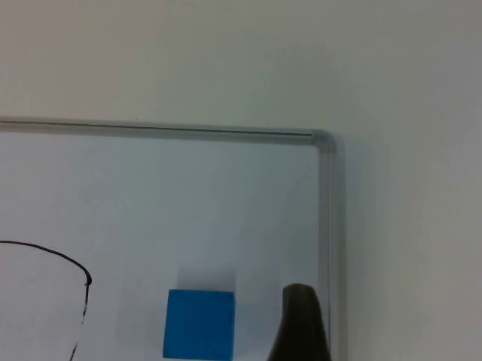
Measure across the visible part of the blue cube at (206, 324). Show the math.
Actual span ≈ 5.0 cm
Edges: (165, 323), (233, 326)
Span in pixels = √((233 - 165)² + (326 - 323)²) = 68 px
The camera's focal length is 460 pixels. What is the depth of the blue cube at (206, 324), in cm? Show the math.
Depth = focal length × actual span / span in pixels = 460 × 5.0 / 68 = 33.8 cm
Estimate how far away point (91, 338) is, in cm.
39.0
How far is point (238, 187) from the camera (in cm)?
43.4
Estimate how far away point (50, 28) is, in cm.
52.1
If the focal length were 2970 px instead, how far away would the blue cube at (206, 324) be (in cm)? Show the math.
Depth = focal length × actual span / span in pixels = 2970 × 5.0 / 68 = 218.4 cm
